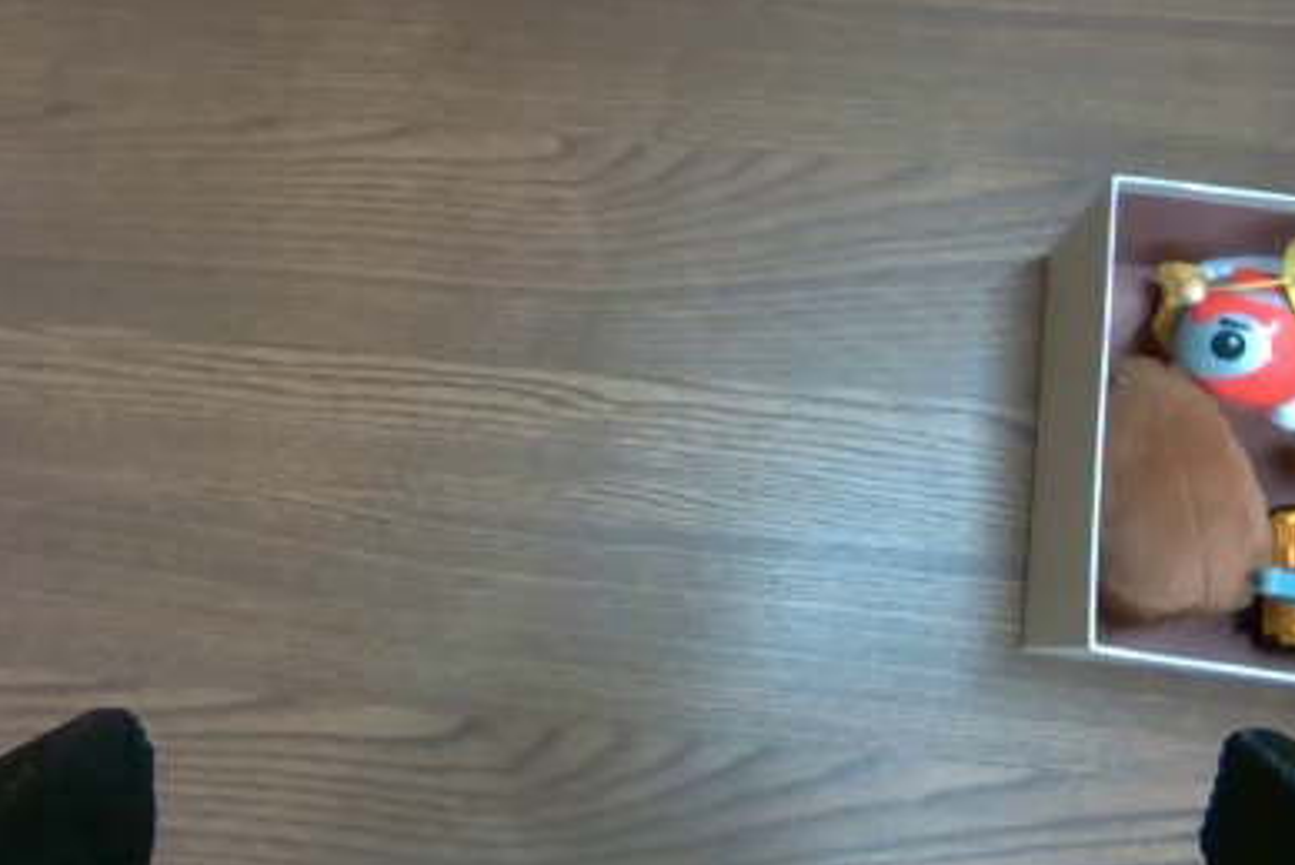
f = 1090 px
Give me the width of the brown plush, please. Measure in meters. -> About 0.059 metres.
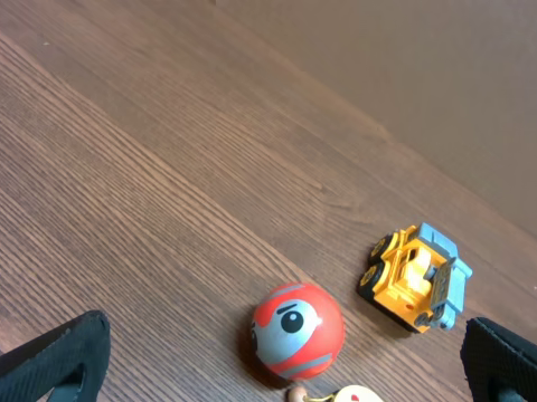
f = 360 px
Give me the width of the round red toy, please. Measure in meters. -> About 0.056 metres.
